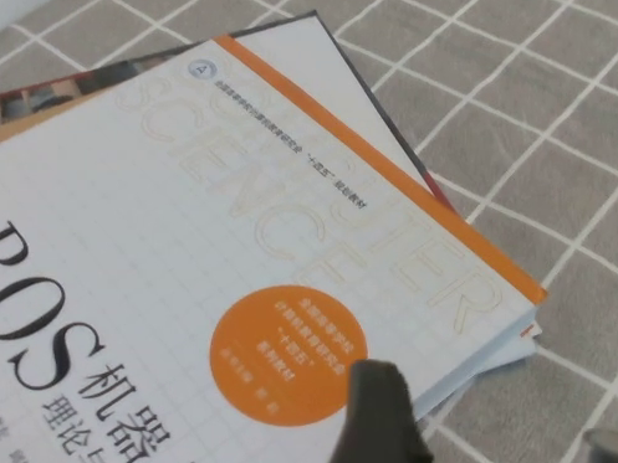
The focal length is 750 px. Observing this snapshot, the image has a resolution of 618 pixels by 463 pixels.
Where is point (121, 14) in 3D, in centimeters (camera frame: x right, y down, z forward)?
(-10.1, -11.7, 40.7)

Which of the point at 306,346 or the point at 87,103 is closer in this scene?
the point at 306,346

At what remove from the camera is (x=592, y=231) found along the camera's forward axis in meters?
0.31

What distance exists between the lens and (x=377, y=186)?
289 millimetres

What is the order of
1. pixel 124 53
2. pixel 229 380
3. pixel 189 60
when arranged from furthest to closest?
pixel 124 53 > pixel 189 60 > pixel 229 380

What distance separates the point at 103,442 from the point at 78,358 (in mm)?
32

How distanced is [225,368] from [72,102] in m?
0.15

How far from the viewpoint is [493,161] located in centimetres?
33.2

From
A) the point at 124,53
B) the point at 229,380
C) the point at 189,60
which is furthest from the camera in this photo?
the point at 124,53

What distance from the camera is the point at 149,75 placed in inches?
13.25

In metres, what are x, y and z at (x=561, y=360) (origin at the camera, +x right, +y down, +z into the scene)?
(0.088, 0.046, 0.270)

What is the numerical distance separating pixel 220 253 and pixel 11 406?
86 millimetres

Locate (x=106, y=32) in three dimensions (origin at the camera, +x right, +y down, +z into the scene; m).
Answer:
(-0.107, -0.105, 0.397)

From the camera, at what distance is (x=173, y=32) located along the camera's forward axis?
1.298ft

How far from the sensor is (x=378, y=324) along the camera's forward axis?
9.83 inches

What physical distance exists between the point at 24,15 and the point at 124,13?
0.182 ft

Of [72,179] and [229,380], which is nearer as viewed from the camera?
[229,380]

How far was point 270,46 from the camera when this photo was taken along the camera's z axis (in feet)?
1.25

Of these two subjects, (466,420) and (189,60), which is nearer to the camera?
(466,420)

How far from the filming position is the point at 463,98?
0.36 meters

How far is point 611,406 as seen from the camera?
0.848ft

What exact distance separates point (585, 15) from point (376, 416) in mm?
359

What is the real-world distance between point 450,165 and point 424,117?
0.106 feet
